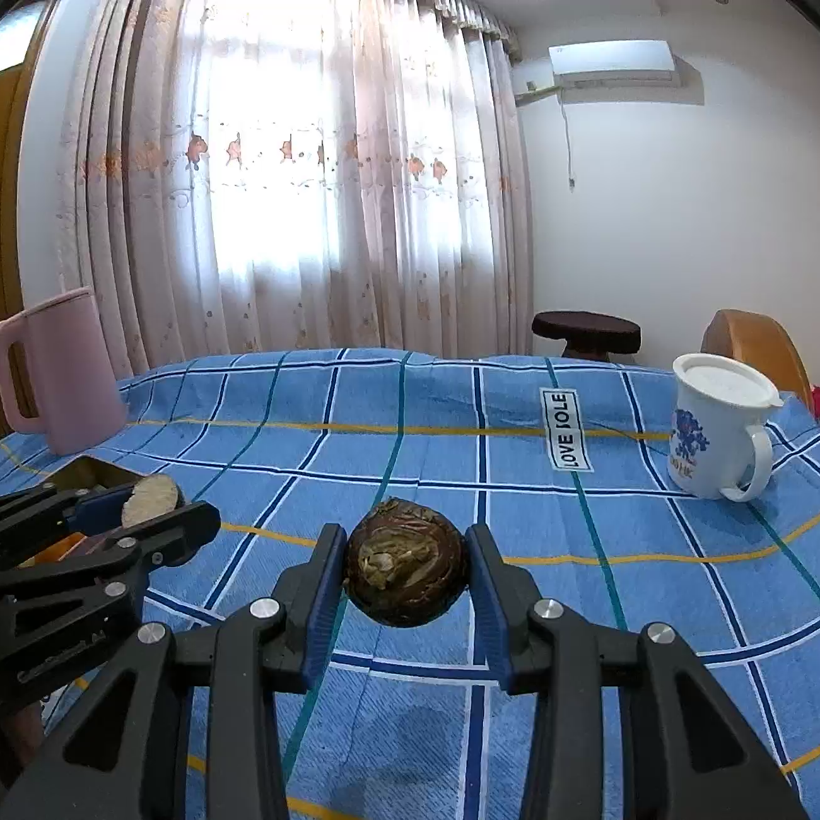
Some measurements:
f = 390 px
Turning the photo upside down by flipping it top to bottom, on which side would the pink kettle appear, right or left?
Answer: left
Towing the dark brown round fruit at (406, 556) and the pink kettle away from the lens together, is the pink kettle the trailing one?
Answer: no
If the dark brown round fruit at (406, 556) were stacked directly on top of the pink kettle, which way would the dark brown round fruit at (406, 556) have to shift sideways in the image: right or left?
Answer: left
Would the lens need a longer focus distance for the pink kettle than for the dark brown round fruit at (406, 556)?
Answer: yes
